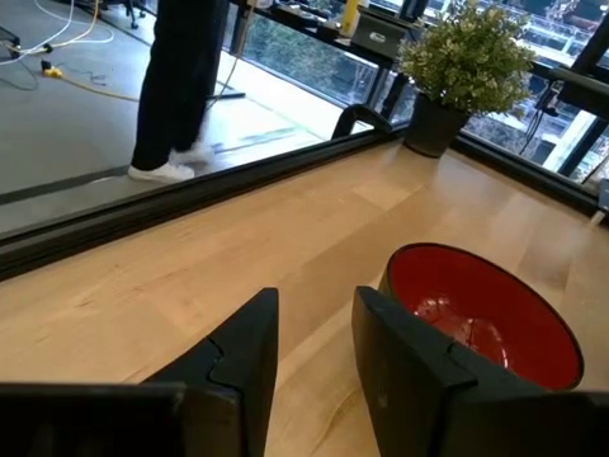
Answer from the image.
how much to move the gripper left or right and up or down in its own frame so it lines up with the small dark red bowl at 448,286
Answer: Go 10.7 centimetres to the right and 7.7 centimetres down.
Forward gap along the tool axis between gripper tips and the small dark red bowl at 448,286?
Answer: Approximately 15.9 centimetres.
